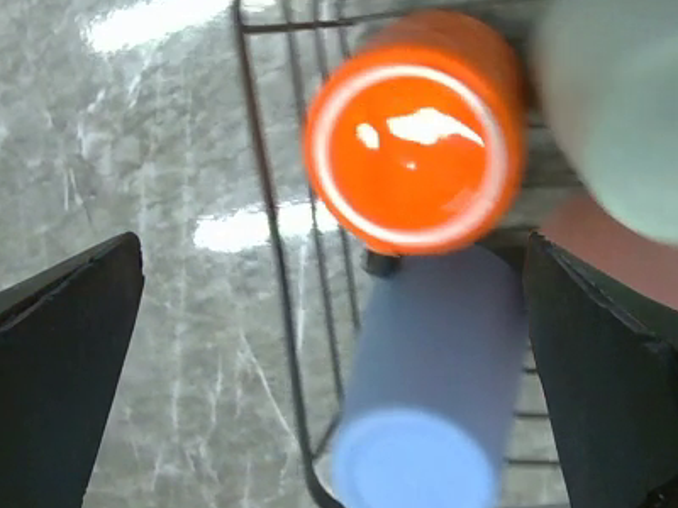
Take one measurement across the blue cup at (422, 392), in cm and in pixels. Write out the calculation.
True size: about 6.3 cm
Edges: (350, 379), (512, 409)
Apparent size = sqrt((512 - 350)^2 + (409 - 379)^2) = 165 px
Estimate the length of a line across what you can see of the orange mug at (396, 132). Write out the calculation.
True size: about 8.0 cm
Edges: (305, 132), (524, 132)
Apparent size = 524 - 305 = 219 px
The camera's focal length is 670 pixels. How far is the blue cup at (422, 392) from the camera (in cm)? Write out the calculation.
Distance = focal length * true size / apparent size = 670 * 6.3 / 165 = 25.6 cm
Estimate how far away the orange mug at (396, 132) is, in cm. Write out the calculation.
Distance = focal length * true size / apparent size = 670 * 8.0 / 219 = 24.5 cm
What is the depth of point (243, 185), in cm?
39.0
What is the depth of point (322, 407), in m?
0.424
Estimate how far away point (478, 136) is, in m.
0.236
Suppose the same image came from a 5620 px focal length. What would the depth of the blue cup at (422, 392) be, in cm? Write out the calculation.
Distance = focal length * true size / apparent size = 5620 * 6.3 / 165 = 214.6 cm
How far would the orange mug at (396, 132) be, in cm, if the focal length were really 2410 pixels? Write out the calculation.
Distance = focal length * true size / apparent size = 2410 * 8.0 / 219 = 88.0 cm
